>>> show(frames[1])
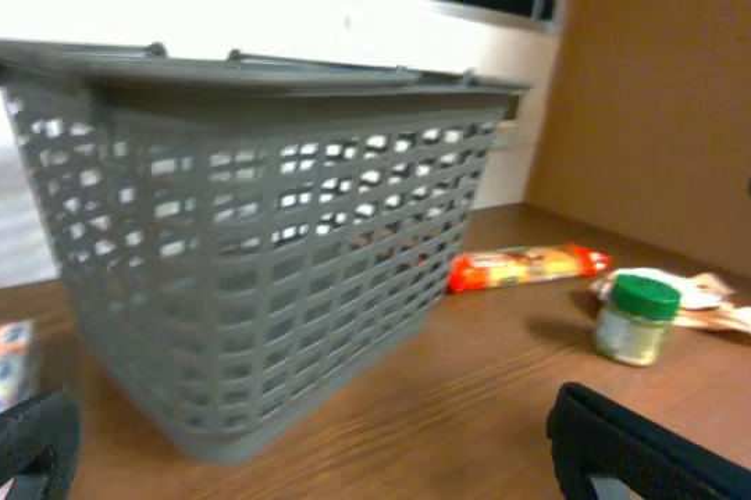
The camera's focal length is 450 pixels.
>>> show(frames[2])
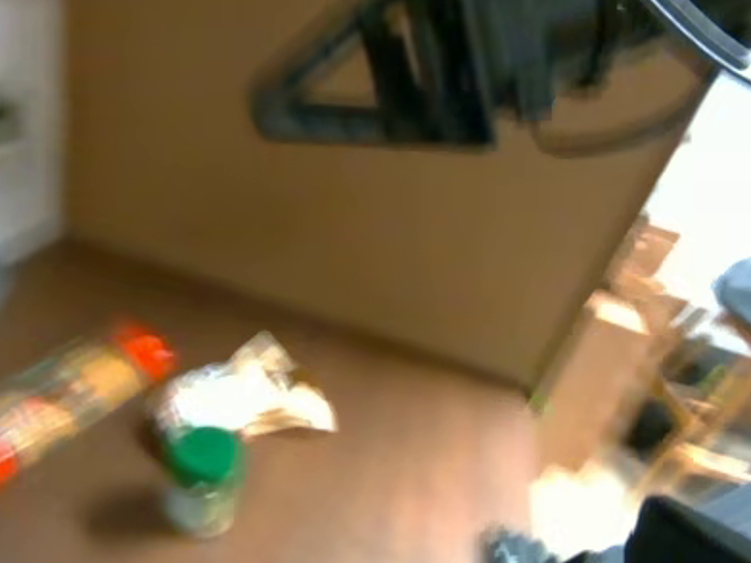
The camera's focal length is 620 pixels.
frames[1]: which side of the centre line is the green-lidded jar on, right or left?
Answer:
Right
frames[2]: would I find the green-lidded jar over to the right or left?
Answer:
Left
